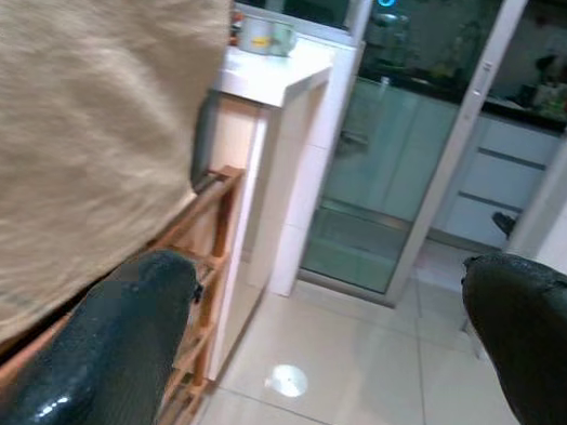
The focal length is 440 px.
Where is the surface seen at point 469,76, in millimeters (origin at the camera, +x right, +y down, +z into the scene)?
(524, -385, 1232)

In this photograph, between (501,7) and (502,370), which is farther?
(501,7)

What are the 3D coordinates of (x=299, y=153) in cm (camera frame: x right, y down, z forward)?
(4.2, -15.9, 117.9)

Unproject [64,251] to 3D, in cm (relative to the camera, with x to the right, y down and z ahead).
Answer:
(-17.7, 3.2, 35.6)

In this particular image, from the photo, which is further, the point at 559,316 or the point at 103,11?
the point at 103,11

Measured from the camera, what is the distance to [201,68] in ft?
1.631

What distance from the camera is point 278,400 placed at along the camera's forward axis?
105.0 cm

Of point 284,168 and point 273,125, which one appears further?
point 284,168

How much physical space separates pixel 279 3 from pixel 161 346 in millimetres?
1251

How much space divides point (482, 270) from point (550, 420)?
0.101ft

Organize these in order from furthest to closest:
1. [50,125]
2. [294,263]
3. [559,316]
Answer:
[294,263]
[50,125]
[559,316]

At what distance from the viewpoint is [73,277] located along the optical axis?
1.229 ft

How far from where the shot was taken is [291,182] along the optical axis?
1213mm

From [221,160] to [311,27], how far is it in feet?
1.840

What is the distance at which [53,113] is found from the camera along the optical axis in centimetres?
30.4

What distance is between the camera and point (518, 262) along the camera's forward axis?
0.086 meters

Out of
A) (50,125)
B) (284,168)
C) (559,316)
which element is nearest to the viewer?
(559,316)

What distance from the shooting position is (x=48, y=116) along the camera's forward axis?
0.986 ft

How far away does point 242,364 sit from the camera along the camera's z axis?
44.34 inches

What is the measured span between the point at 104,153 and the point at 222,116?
404 millimetres

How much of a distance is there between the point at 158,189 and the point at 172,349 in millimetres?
412

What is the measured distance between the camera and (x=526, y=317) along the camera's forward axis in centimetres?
7.7

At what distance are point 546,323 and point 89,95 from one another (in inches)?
13.31
